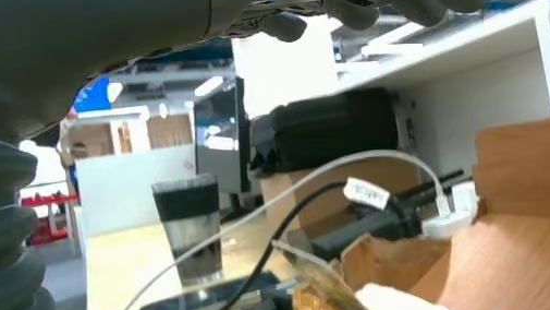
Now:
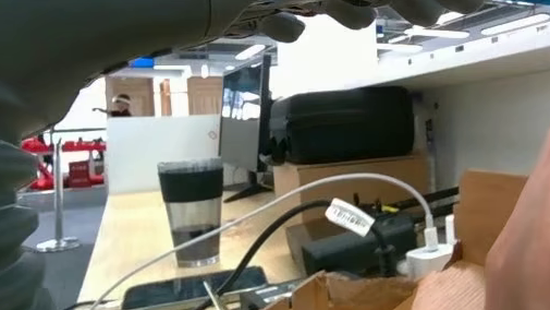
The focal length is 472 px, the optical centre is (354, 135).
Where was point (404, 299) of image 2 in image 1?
[441, 255]
